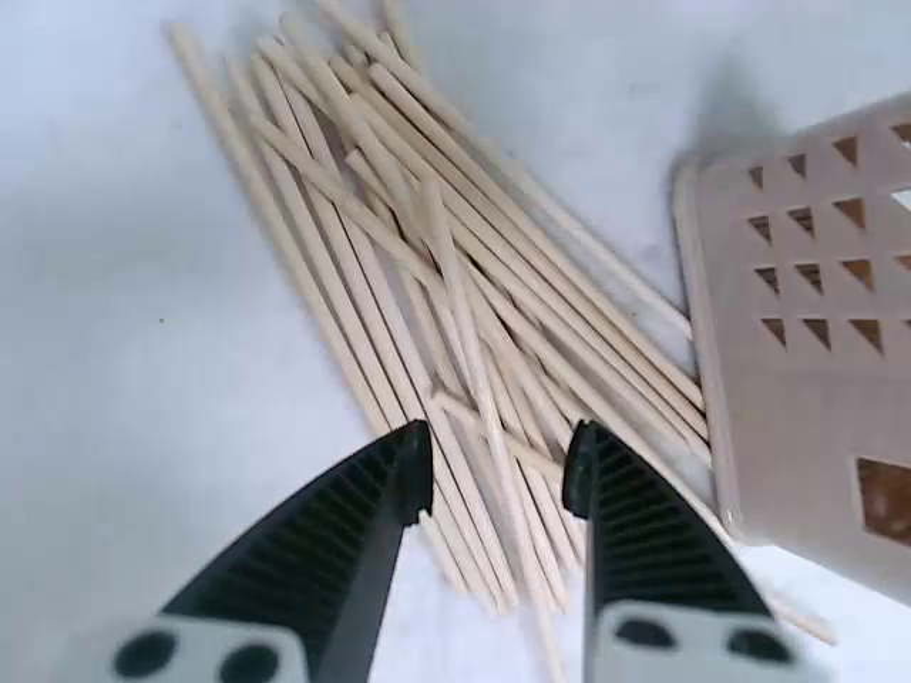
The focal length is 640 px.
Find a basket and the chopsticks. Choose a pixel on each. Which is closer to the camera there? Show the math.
Basket: pixel (804, 357), depth ≈ 18.6 cm
Chopsticks: pixel (429, 285), depth ≈ 21.1 cm
Comparison: 18.6 < 21.1
Answer: basket
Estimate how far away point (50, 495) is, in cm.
18.3
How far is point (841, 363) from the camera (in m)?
0.174
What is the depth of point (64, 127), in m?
0.183
